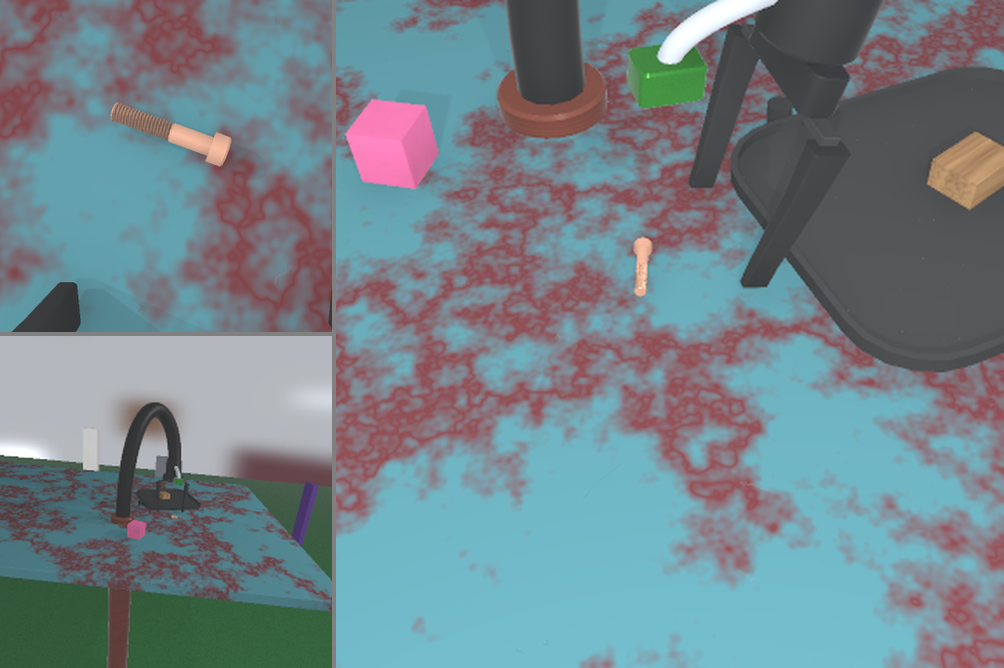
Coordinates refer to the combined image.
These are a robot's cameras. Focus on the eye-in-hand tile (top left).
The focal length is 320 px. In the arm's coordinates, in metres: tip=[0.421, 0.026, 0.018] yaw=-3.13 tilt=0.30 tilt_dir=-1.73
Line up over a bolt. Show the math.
Bolt: pixel (174, 133)
Going straight down, the gripper lands at: (204, 298)
Offset right in the picture ≈ -0.011 m
Offset up in the picture ≈ 0.065 m
Picture right, in the arm's axes = (cos(yaw), sin(yaw)) = (cos(-3.13), sin(-3.13)) = (-1.000, -0.012)
Picture up, in the arm's axes = (-sin(yaw), cos(yaw)) = (0.012, -1.000)
Move = offset right × picture right + offset up × picture up = -0.011 × (-1.000, -0.012) + 0.065 × (0.012, -1.000) = (0.012, -0.065) m
New position = tip + move = (0.421, 0.026) + (0.012, -0.065) = (0.433, -0.039) m
Length of the move = √(0.012² + (-0.065)²) = 0.066 m
Lined up to begin with (within 0.02 m)? 0.066 ≥ 0.02, so no
